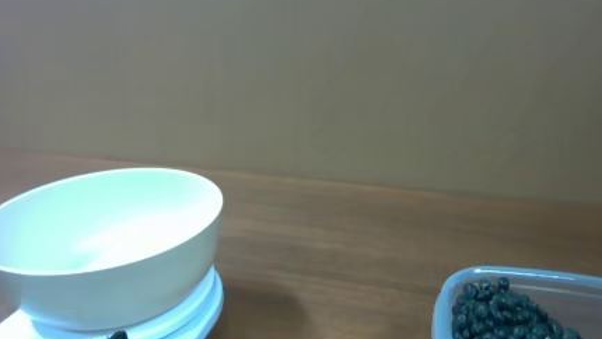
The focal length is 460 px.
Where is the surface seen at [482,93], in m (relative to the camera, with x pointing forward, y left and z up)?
(0.553, -0.228, 0.096)

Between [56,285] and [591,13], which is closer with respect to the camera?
[56,285]

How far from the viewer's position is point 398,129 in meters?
0.60

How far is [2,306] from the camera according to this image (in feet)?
1.36

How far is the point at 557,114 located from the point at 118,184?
0.50 metres

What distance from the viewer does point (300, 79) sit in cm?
62.1

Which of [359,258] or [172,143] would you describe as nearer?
[359,258]

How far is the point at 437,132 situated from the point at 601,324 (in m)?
0.34

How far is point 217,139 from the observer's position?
0.69m

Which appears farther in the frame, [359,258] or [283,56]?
[283,56]

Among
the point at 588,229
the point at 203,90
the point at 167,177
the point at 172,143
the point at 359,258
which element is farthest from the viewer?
the point at 172,143

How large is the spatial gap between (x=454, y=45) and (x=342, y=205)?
0.24 metres

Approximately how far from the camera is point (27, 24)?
28.46 inches

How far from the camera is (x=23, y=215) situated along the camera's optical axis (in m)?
0.37

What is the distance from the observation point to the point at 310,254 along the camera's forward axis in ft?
1.55

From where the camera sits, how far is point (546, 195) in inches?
22.41

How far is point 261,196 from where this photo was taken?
607 millimetres

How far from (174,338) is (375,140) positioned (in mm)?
381

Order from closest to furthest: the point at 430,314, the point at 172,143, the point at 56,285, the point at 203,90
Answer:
the point at 56,285 → the point at 430,314 → the point at 203,90 → the point at 172,143

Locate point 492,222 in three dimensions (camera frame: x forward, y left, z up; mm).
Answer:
(522, -230, -63)

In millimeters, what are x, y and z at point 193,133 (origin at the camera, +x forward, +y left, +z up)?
(703, 156, 52)

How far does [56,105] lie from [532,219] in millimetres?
720

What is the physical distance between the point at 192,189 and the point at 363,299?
7.02 inches
